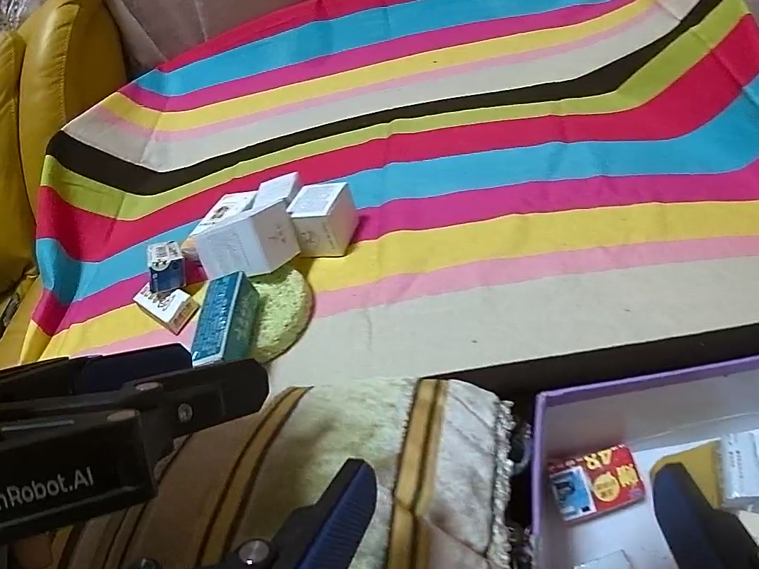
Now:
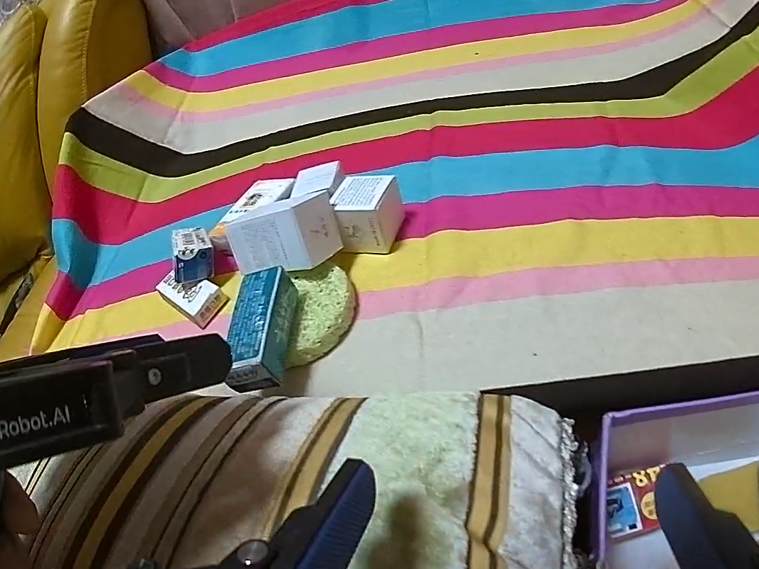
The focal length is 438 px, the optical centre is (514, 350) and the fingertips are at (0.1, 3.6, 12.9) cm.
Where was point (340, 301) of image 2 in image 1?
[296, 301]
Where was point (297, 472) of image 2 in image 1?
[242, 454]
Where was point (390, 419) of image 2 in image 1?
[331, 401]
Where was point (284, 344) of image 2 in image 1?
[245, 342]
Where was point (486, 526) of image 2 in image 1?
[413, 494]
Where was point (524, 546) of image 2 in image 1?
[449, 514]
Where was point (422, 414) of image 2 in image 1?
[360, 396]
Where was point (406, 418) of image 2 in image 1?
[346, 400]
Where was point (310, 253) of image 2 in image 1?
[268, 258]
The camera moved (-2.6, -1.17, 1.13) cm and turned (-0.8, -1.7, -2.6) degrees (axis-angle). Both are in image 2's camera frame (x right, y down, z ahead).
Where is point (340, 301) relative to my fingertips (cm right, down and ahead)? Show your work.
Same point in image 1: (296, 301)
Lens distortion: too large to triangulate
Depth by eye ≈ 24.4 cm
Right of the camera ≈ -10.3 cm
Down from the camera ≈ -2.9 cm
From the fingertips = (right, down, depth) - fingertips = (-10.3, -2.9, 24.4) - (0.1, 3.6, 12.9) = (-10.4, -6.5, 11.5) cm
If I closed now, would that point be between the fingertips? no
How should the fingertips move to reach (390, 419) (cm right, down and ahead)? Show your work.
Same point in image 1: (331, 401)
Lens distortion: too large to triangulate
Depth by eye ≈ 17.4 cm
Right of the camera ≈ -5.1 cm
Down from the camera ≈ 2.9 cm
From the fingertips = (right, down, depth) - fingertips = (-5.1, 2.9, 17.4) - (0.1, 3.6, 12.9) = (-5.2, -0.7, 4.5) cm
If I closed now, would that point be between the fingertips? no
